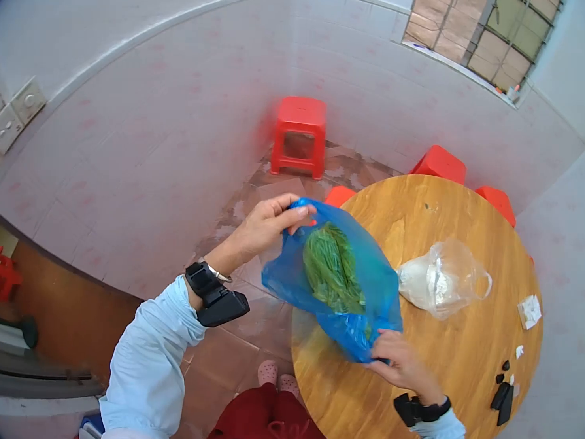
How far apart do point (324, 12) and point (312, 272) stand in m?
1.396

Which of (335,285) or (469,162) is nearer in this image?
(335,285)

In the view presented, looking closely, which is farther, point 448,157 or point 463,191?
point 448,157

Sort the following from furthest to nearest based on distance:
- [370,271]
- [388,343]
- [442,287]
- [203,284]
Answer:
[442,287] > [370,271] > [388,343] > [203,284]

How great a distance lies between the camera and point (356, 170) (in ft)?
5.807

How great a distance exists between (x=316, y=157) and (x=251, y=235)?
132.7 centimetres

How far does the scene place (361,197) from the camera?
0.827m

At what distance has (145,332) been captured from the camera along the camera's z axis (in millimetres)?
242

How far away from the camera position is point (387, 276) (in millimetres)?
488

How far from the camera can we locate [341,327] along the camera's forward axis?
1.022 ft

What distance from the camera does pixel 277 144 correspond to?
1.584 meters

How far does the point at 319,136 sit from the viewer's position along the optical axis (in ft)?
4.620

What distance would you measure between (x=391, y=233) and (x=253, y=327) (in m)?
0.864

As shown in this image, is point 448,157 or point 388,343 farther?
point 448,157

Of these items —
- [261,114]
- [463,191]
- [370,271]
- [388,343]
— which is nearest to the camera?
[388,343]

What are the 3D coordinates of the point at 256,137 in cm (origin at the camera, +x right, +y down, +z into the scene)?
(-24.2, -54.8, 156.0)

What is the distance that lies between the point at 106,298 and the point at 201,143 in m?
0.822

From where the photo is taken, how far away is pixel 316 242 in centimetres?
63.1

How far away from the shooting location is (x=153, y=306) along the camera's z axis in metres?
0.264

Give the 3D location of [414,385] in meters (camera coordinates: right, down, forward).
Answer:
(0.185, 0.257, 0.275)

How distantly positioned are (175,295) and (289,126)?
1.302 m

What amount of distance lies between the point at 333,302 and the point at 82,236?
81.0 centimetres

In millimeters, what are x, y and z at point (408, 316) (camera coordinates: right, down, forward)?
(340, 289, 618)
